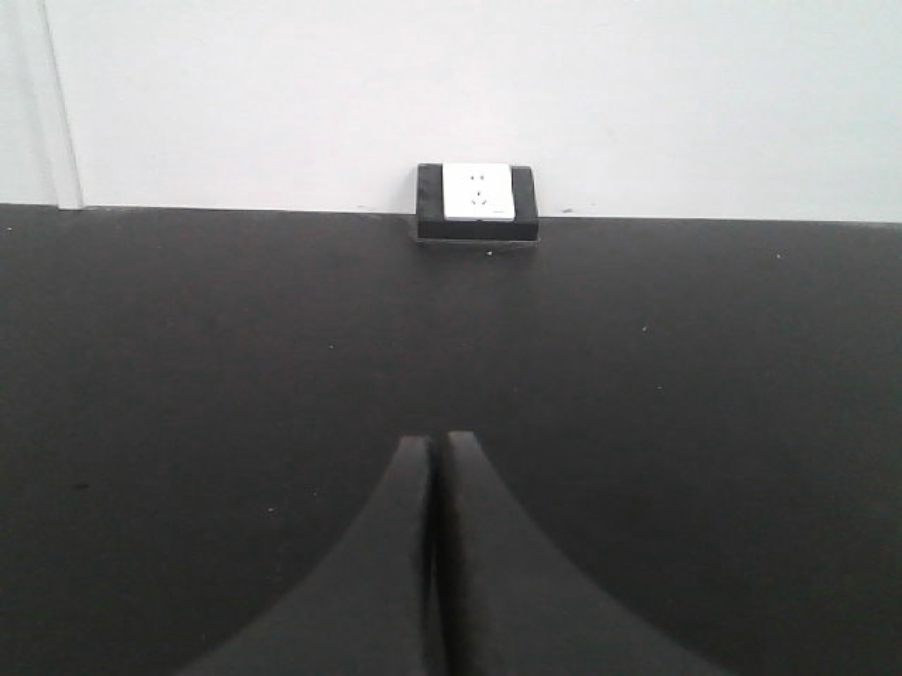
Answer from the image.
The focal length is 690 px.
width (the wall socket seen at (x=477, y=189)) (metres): 0.08
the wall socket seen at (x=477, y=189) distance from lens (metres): 0.84
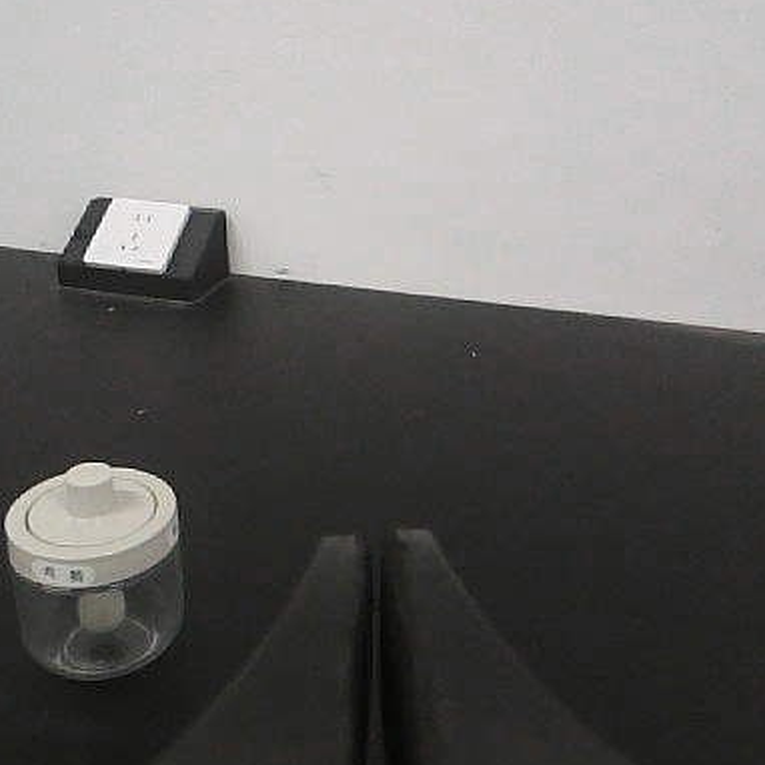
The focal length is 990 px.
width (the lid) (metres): 0.08
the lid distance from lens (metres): 0.47
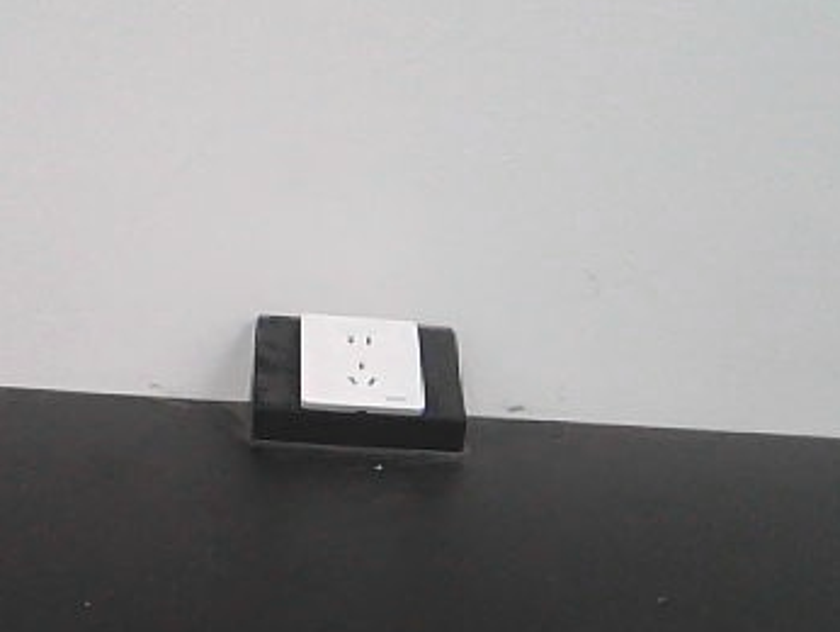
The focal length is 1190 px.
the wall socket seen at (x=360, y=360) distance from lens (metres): 0.84
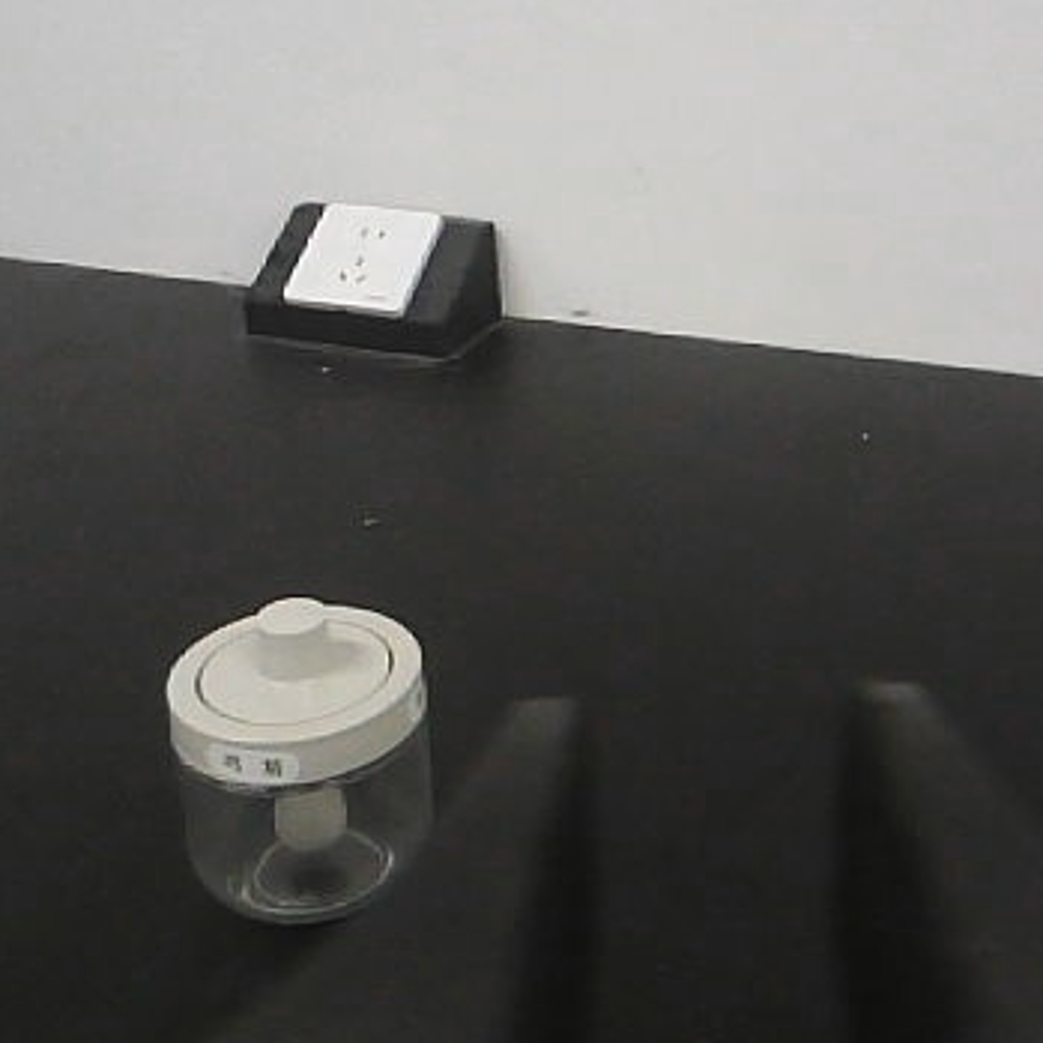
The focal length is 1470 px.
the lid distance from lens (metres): 0.47
